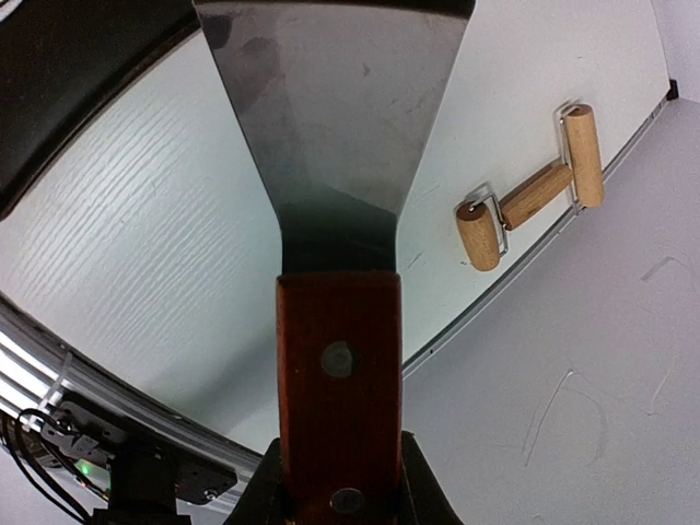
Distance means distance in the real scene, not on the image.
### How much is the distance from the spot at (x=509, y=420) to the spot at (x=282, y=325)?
Approx. 0.317 m.

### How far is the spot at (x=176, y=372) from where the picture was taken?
Approx. 0.282 m.

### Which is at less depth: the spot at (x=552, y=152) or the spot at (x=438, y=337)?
The spot at (x=552, y=152).

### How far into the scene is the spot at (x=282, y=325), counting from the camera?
Approx. 0.064 m.

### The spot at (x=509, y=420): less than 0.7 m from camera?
Yes.

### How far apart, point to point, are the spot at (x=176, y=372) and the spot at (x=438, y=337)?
Approx. 0.254 m.

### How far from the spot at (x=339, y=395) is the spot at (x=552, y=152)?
Approx. 0.347 m.

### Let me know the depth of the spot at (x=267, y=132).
Approx. 0.063 m.

